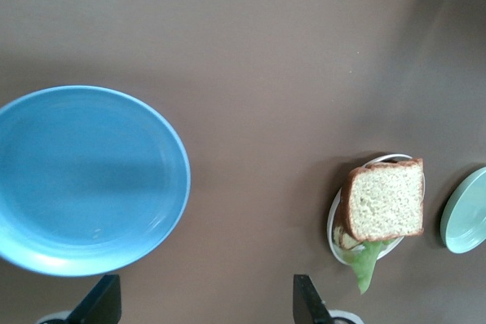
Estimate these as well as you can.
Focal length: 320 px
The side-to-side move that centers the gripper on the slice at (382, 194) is 22 cm right.
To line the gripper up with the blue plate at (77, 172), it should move 14 cm left and 4 cm up.
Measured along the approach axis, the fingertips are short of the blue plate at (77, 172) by 15 cm.
